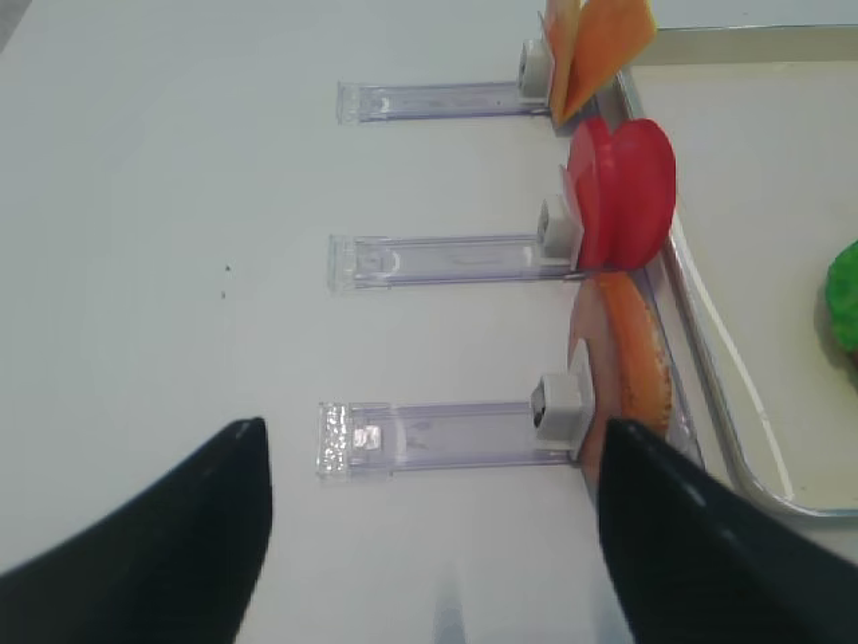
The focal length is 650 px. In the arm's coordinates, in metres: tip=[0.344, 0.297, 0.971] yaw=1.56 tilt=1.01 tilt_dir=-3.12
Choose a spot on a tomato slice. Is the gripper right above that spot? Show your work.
Tomato slice: pixel (645, 160)
Where the gripper would land: (454, 632)
Offset right in the picture ≈ 0.104 m
Offset up in the picture ≈ 0.200 m
Picture right, in the arm's axes = (cos(yaw), sin(yaw)) = (cos(1.56), sin(1.56)) = (0.011, 1.000)
Picture up, in the arm's axes = (-sin(yaw), cos(yaw)) = (-1.000, 0.011)
Move = offset right * picture right + offset up * picture up = 0.104 * (0.011, 1.000) + 0.200 * (-1.000, 0.011) = (-0.199, 0.106) m
Target = tip + move = (0.344, 0.297) + (-0.199, 0.106) = (0.145, 0.403) m
Length of the move = sqrt((-0.199)^2 + 0.106^2) = 0.225 m
Lined up (within 0.02 m)? 0.225 >= 0.02, so no
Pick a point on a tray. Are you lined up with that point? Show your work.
Tray: pixel (755, 103)
Where the gripper would land: (454, 632)
Offset right in the picture ≈ 0.224 m
Offset up in the picture ≈ 0.334 m
Picture right, in the arm's axes = (cos(yaw), sin(yaw)) = (cos(1.56), sin(1.56)) = (0.011, 1.000)
Picture up, in the arm's axes = (-sin(yaw), cos(yaw)) = (-1.000, 0.011)
Move = offset right * picture right + offset up * picture up = 0.224 * (0.011, 1.000) + 0.334 * (-1.000, 0.011) = (-0.332, 0.228) m
Target = tip + move = (0.344, 0.297) + (-0.332, 0.228) = (0.012, 0.525) m
Length of the move = sqrt((-0.332)^2 + 0.228^2) = 0.403 m
Lined up (within 0.02 m)? 0.403 >= 0.02, so no
